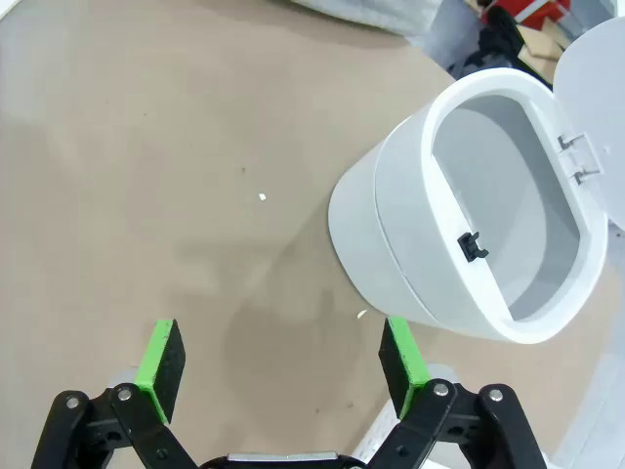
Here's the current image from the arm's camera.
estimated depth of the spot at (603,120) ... 5.4 inches.
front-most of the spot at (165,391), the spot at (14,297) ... The spot at (165,391).
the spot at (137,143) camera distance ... 9.2 inches.
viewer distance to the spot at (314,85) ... 10.6 inches.
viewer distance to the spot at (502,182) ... 9.1 inches.
